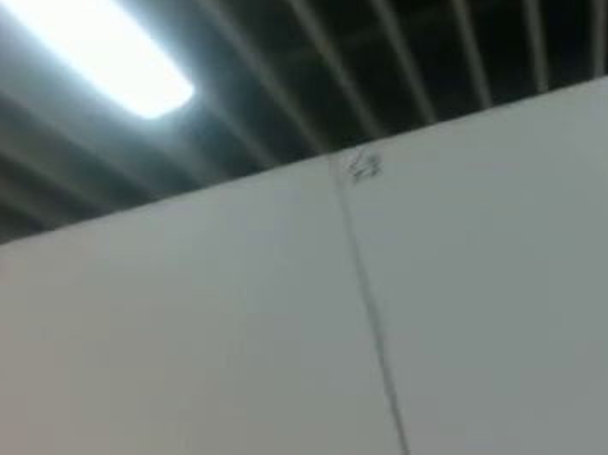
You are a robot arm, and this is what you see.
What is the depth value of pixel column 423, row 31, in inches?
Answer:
101.2
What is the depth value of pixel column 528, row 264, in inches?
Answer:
33.9
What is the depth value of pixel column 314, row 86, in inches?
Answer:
106.5
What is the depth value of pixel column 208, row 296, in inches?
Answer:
37.5
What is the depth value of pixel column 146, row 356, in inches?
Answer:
37.8
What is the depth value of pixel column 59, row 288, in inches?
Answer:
39.8
